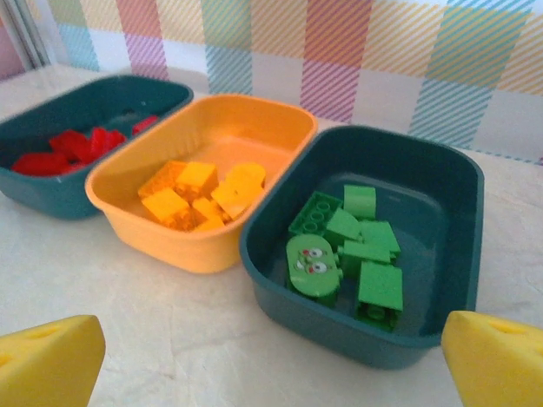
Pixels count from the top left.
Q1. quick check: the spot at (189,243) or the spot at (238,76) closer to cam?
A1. That would be the spot at (189,243).

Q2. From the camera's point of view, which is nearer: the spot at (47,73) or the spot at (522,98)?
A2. The spot at (522,98), by the look of it.

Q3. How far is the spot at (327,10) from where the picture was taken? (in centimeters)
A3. It's about 46.2 cm away.

